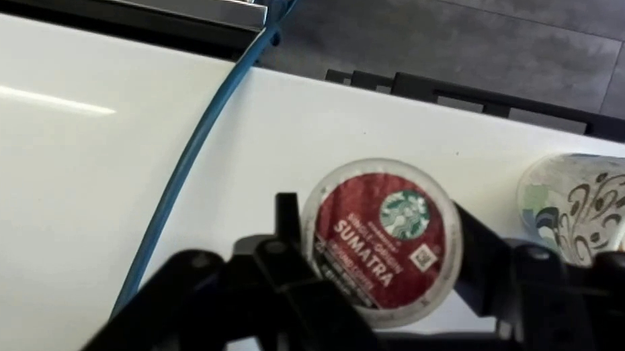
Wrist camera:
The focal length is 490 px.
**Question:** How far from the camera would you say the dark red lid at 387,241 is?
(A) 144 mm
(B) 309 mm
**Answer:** A

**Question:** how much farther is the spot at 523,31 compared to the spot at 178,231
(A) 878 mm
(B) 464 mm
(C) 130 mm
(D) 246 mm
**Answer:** A

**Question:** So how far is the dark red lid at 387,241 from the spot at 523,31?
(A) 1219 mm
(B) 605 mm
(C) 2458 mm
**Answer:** A

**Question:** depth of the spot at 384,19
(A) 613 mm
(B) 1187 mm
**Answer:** B

